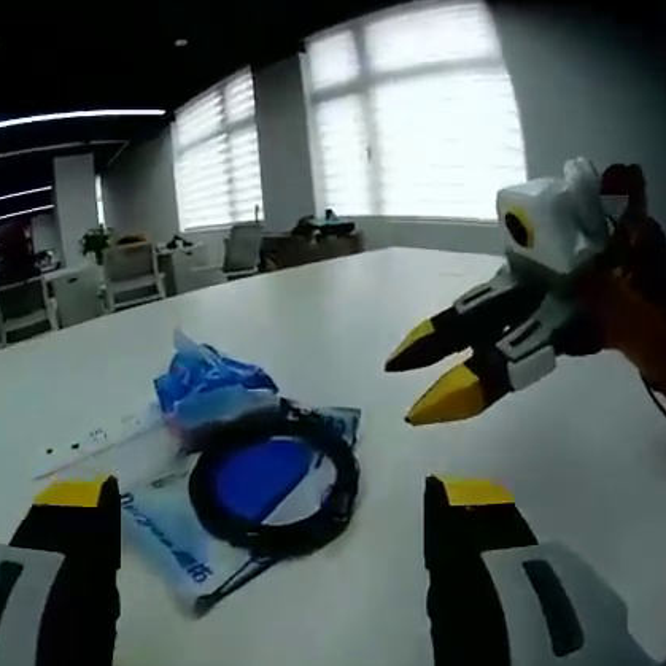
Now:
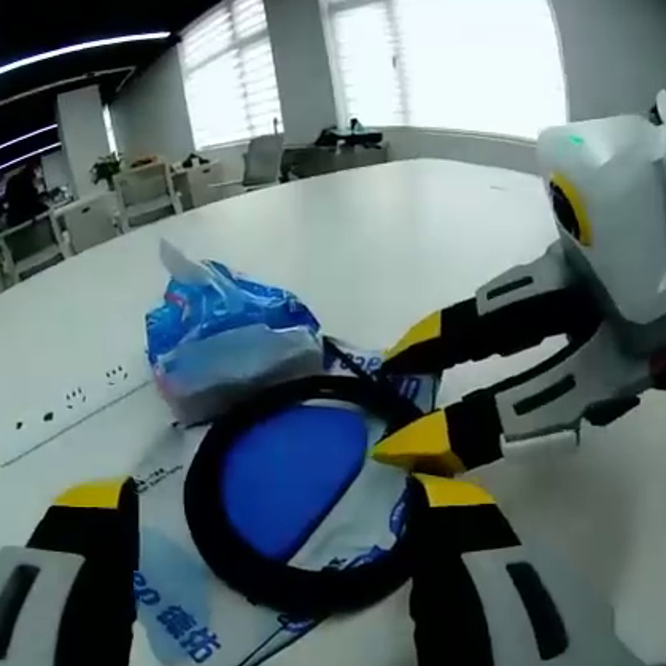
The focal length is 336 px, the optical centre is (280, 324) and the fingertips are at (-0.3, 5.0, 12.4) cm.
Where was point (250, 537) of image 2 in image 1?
[236, 509]
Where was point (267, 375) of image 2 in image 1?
[244, 417]
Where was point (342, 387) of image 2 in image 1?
[294, 428]
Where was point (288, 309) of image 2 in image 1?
[258, 377]
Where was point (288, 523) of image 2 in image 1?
[260, 502]
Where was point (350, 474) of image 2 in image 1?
[300, 475]
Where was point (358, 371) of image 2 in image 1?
[303, 418]
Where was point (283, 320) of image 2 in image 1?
[254, 384]
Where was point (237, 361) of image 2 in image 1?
[224, 408]
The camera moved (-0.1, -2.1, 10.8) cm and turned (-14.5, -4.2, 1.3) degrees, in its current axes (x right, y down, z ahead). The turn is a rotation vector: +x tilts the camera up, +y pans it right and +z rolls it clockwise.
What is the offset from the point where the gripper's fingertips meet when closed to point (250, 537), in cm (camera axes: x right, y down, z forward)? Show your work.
Same point in image 1: (236, 509)
Lens distortion: large, but it has little effect on this depth
Corrected for the turn = (236, 509) rotated by (14.5, 4.2, -1.3) degrees = (267, 410)
Shift in y = 410 − 537 = -127 px
Pixels from centre = 410 − 324 = 86 px
Depth = (focal length × move down − pixels from centre × move ahead) ÷ shift = (336 × (-2.1) − 86 × 10.8) ÷ (-127) = (-705.6 − 928.8) ÷ (-127) = -1634.4 ÷ (-127) = 12.9 cm
Right of the camera ≈ -1.3 cm
Down from the camera ≈ 9.6 cm
Offset = (right, down, depth) − fingertips = (-1.3, 9.6, 12.9) − (-0.3, 5.0, 12.4) = (-1.0, 4.6, 0.5) cm
Would closing now pinch that exact spot? no
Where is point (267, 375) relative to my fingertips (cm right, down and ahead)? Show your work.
Same point in image 1: (244, 417)
Lens distortion: too large to triangulate
Estimated depth ≈ 19.7 cm
Right of the camera = (x − centre x) × depth ÷ focal length = (267 − 280) × 19.7 ÷ 336 = -0.8 cm
Down from the camera = (y − centre y) × depth ÷ focal length = (375 − 324) × 19.7 ÷ 336 = 3.0 cm
Offset = (right, down, depth) − fingertips = (-0.8, 3.0, 19.7) − (-0.3, 5.0, 12.4) = (-0.5, -2.0, 7.3) cm
Would closing now pinch that exact spot? no
